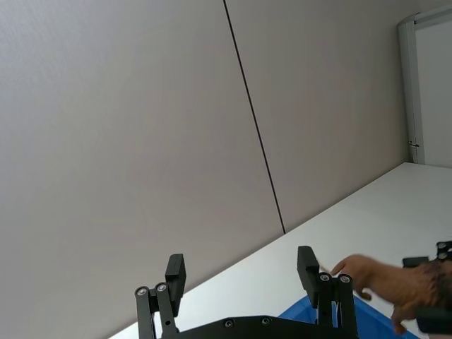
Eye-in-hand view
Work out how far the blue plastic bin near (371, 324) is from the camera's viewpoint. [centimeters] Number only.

30.0

